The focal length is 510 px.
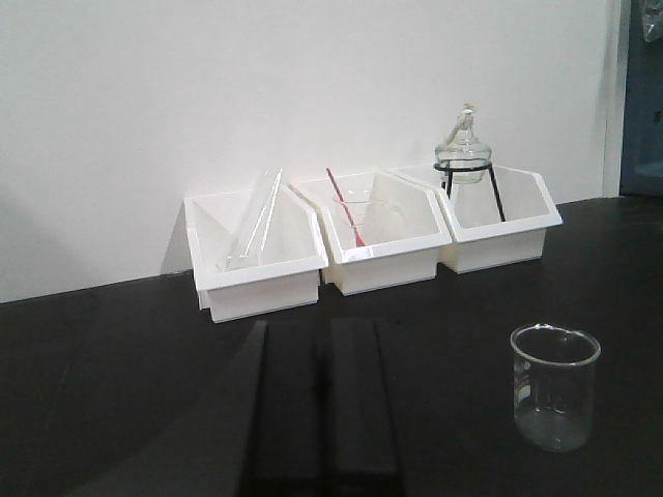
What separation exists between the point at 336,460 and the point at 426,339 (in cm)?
46.2

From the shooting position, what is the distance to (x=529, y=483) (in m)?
0.332

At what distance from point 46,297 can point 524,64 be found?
2.681 ft

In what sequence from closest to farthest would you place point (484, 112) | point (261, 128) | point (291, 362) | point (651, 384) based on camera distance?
point (291, 362) → point (651, 384) → point (261, 128) → point (484, 112)

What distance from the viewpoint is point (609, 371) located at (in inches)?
17.30

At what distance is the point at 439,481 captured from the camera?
0.070 m

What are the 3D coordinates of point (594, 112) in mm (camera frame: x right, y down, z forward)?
(483, -200, 909)

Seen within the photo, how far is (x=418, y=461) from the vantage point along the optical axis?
2.87 inches

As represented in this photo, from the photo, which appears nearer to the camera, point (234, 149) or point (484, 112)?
point (234, 149)

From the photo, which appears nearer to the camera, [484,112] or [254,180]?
[254,180]

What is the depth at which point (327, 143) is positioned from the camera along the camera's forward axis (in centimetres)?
79.1

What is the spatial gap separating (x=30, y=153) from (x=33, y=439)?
0.407m

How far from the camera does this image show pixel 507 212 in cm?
73.8

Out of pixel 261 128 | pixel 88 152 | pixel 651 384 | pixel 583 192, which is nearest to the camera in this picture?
pixel 651 384

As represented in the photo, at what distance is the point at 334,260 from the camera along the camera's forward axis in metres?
0.597

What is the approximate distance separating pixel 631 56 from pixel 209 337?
83.3 centimetres

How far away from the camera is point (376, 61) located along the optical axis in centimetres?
78.1

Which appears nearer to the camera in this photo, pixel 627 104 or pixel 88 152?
pixel 88 152

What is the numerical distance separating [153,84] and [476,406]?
569 millimetres

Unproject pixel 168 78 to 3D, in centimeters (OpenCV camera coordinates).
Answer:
(-20.9, -20.3, 70.5)

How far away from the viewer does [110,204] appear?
0.724m

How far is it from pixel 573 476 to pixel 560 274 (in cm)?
34.8

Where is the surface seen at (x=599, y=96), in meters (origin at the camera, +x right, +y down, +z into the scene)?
(0.489, -0.226, 0.904)
